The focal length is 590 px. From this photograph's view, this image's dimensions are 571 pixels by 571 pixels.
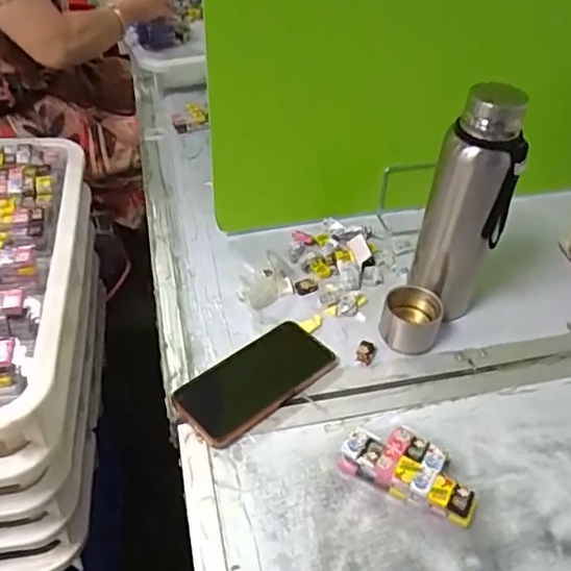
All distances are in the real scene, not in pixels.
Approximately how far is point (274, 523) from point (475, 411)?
23.5 centimetres

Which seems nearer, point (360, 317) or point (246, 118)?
point (360, 317)

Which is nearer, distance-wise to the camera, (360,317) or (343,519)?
(343,519)

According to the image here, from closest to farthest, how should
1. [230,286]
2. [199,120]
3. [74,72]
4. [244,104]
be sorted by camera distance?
[230,286] → [244,104] → [199,120] → [74,72]

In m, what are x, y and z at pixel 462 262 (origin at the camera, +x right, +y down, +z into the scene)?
(0.193, -0.026, 0.648)

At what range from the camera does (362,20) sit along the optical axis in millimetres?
787

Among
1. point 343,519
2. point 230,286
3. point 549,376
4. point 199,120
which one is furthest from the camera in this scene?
point 199,120

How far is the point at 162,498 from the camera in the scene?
124.0cm

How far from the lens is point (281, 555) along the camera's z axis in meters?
0.489

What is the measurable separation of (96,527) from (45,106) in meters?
0.827

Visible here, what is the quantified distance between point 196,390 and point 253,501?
12.6cm

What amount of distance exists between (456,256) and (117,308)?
113.2 centimetres

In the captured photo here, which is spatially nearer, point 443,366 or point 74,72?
point 443,366

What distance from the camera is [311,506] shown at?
52.1 centimetres

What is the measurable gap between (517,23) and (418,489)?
0.780 m

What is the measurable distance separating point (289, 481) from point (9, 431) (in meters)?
0.242

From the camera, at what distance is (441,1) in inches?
33.77

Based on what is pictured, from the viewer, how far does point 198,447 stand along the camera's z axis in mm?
560

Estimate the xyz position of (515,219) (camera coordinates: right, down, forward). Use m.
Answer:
(0.324, -0.093, 0.837)

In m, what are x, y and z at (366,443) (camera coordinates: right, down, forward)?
(0.073, 0.142, 0.535)

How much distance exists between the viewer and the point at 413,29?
0.861 meters

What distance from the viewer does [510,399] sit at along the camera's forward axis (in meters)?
0.612

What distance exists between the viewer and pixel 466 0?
34.61 inches
